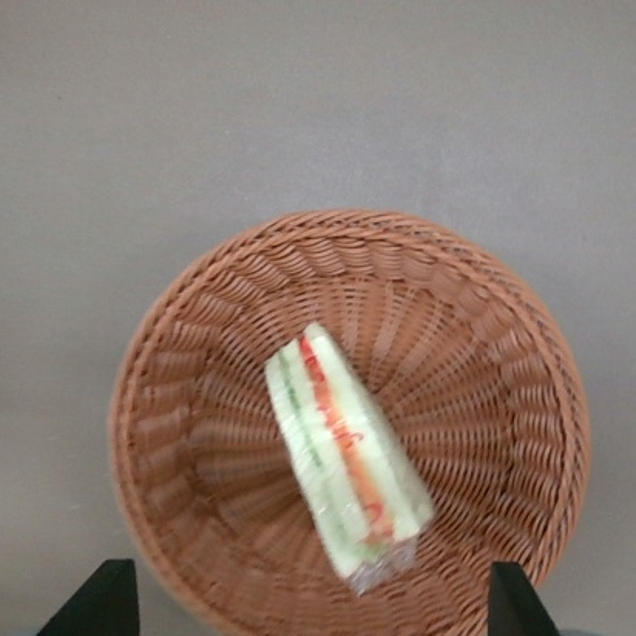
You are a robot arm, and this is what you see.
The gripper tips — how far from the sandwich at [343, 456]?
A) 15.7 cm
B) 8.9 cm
A) 15.7 cm

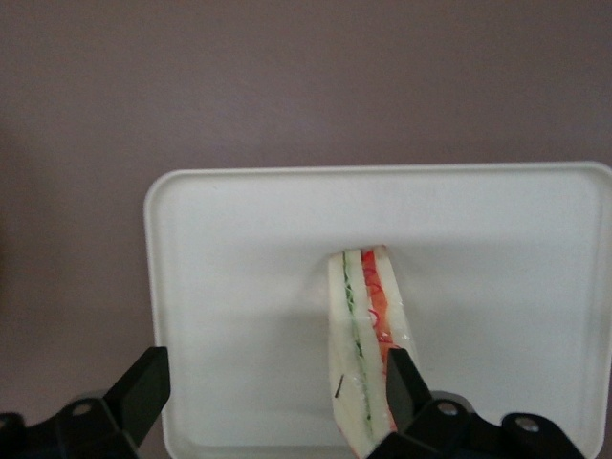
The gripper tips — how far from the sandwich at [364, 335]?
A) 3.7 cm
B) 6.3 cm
B) 6.3 cm

